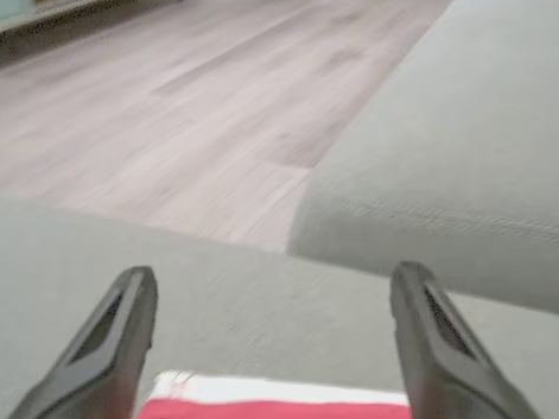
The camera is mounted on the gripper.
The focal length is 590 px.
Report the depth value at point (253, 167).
Roughly 134.6 centimetres from the viewpoint.
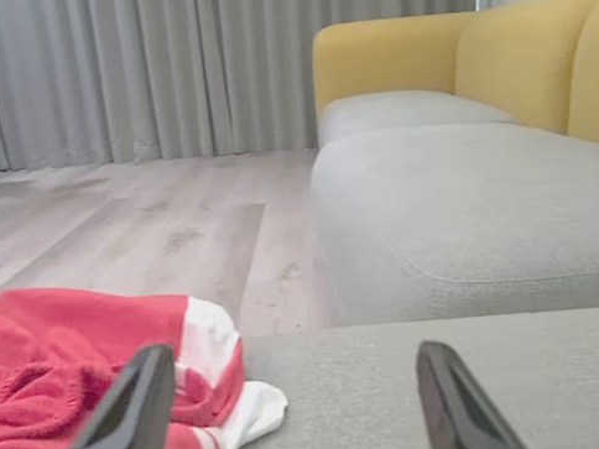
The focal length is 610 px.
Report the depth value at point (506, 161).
Roughly 101.4 centimetres from the viewpoint.
